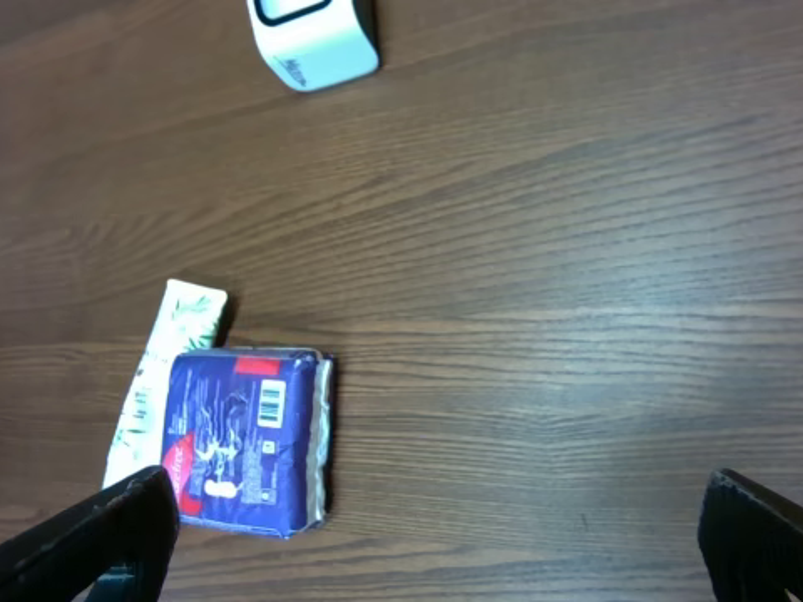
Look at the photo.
| the purple packet offset from gripper (L/R) | left by 14.0 cm |
| remaining stroke from the gripper tips to the purple packet | 24.3 cm |
